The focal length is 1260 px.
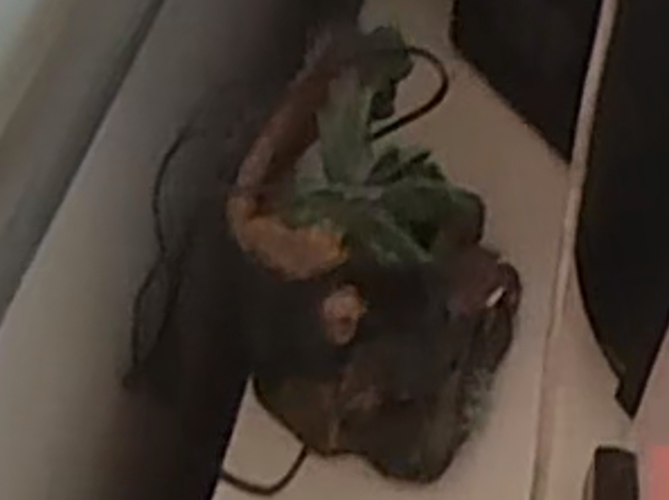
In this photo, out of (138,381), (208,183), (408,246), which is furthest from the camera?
(138,381)

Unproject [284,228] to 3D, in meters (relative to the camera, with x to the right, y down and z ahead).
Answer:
(-0.026, -0.011, 0.657)

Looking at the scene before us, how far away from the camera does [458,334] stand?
73.2 cm

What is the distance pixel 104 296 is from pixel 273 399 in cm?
16.2

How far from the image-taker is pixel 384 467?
0.757 metres

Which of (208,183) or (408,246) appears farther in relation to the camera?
(208,183)

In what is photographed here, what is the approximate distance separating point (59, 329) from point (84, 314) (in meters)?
0.020

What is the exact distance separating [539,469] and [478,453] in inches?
1.48

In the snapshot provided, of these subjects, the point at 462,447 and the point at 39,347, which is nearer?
the point at 462,447

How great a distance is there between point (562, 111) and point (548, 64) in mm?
35

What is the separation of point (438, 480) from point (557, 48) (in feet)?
1.073

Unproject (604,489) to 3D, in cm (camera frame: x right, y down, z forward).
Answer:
(15.7, 13.9, 72.8)

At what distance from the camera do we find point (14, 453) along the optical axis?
2.854 ft

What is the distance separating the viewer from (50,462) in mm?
875

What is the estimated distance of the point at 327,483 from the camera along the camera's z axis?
2.479ft

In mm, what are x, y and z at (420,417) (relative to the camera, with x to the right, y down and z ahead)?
(51, 100, 753)

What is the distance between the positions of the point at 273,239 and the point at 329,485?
6.97 inches

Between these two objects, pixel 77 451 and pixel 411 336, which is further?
pixel 77 451

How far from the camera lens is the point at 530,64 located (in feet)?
3.034

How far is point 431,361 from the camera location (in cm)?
74.3

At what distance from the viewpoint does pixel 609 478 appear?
0.729m

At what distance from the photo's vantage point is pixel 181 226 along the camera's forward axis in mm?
724

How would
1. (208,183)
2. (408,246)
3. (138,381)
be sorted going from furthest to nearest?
(138,381) → (208,183) → (408,246)
